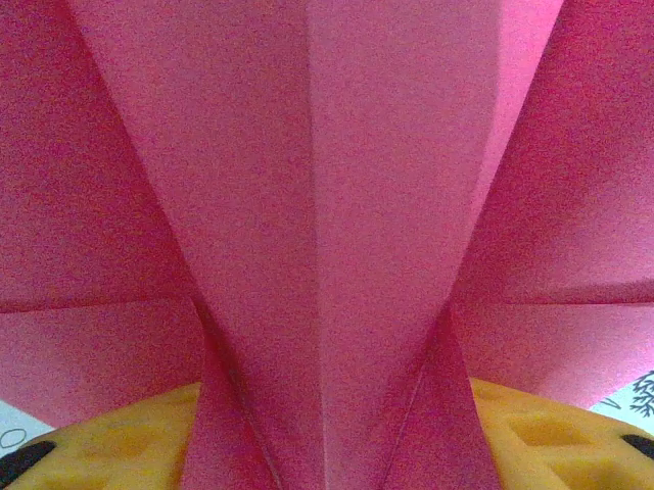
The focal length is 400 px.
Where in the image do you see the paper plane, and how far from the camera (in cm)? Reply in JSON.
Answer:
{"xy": [327, 204], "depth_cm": 5.6}

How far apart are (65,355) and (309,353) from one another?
5.4cm

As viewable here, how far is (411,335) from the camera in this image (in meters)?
0.08

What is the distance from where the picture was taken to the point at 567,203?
0.07 m

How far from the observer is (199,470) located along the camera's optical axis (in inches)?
2.74

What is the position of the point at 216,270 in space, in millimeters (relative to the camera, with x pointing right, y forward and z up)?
(-20, 70, -4)

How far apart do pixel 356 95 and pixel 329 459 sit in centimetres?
7.8

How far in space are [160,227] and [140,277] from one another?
1.2 cm

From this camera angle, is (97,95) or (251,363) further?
(251,363)

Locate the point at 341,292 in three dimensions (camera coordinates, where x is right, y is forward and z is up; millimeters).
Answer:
(2, 66, -8)

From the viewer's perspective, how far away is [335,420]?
82 mm

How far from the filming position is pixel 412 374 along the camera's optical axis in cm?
8.6

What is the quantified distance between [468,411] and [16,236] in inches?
3.35

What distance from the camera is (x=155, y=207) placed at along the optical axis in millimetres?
69

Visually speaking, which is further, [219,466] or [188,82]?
[219,466]

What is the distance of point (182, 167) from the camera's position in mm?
61

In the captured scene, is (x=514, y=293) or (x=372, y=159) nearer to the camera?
(x=372, y=159)

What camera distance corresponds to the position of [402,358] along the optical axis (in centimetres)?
8.2
